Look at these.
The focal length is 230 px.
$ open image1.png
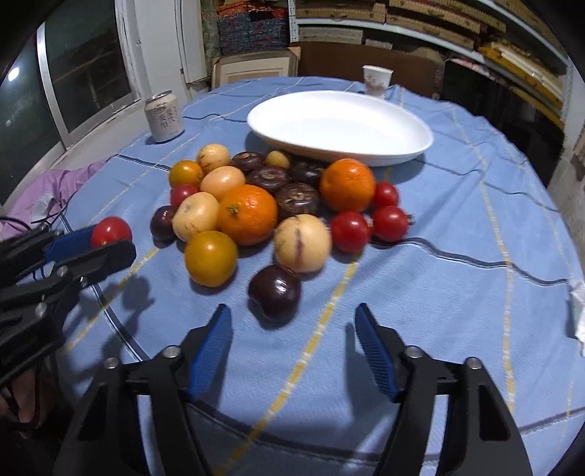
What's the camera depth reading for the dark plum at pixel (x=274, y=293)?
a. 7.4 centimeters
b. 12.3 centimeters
b. 12.3 centimeters
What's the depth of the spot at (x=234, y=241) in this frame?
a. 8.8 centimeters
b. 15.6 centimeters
b. 15.6 centimeters
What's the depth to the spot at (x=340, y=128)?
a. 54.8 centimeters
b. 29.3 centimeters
b. 29.3 centimeters
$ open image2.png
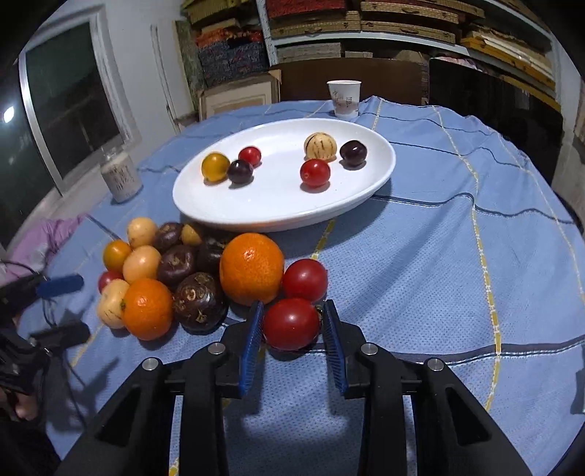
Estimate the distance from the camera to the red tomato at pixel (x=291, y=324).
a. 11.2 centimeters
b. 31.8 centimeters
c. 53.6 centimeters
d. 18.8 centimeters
a. 11.2 centimeters
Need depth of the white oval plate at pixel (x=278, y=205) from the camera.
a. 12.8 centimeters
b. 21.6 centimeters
b. 21.6 centimeters
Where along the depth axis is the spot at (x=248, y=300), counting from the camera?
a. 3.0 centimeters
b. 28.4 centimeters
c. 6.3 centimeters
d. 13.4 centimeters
d. 13.4 centimeters
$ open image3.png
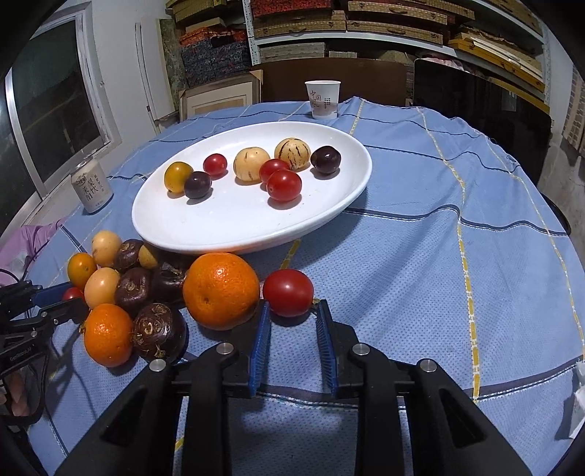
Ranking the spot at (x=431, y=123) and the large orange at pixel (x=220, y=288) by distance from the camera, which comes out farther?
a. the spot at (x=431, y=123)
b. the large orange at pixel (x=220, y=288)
a. the spot at (x=431, y=123)
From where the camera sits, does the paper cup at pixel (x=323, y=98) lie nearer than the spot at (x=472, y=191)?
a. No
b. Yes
a. No
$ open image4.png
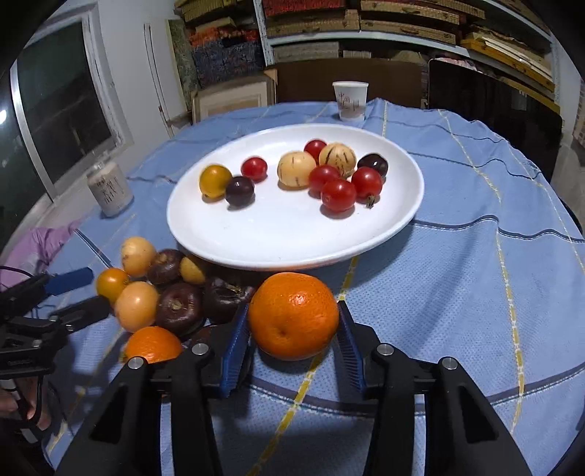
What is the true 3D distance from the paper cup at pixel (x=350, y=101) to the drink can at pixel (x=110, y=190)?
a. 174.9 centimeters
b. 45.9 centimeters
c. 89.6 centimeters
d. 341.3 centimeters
b. 45.9 centimeters
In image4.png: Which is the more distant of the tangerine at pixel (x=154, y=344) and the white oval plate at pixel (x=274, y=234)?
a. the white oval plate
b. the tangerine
a. the white oval plate
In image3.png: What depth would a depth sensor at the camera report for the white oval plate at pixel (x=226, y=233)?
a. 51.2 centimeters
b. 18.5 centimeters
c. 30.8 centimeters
b. 18.5 centimeters
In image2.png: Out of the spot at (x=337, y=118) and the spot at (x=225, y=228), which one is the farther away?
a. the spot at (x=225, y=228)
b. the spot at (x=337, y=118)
b. the spot at (x=337, y=118)
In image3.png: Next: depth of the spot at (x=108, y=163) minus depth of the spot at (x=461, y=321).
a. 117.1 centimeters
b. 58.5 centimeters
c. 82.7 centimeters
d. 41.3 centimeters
c. 82.7 centimeters
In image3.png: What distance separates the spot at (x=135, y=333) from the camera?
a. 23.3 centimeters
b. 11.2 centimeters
b. 11.2 centimeters
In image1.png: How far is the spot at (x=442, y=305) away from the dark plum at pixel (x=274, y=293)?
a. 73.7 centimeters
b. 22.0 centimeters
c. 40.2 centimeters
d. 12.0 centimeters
d. 12.0 centimeters
